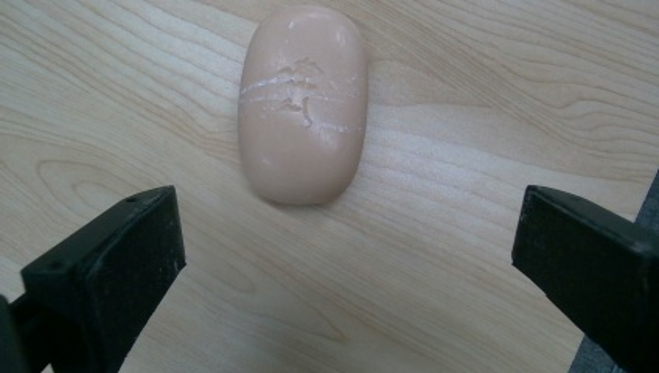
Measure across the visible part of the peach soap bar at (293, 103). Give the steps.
Actual span ≈ 5.5 cm
Endpoints: (240, 100), (366, 109)
Span in pixels = sqrt((366 - 240)^2 + (109 - 100)^2) = 126 px
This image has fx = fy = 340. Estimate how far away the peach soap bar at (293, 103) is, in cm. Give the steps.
Depth = focal length * actual span / span in pixels = 340 * 5.5 / 126 = 14.8 cm
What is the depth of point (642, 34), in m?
0.170
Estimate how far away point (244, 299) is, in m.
0.162
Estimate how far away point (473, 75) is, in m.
0.170
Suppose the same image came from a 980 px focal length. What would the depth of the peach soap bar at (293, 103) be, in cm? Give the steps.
Depth = focal length * actual span / span in pixels = 980 * 5.5 / 126 = 42.8 cm
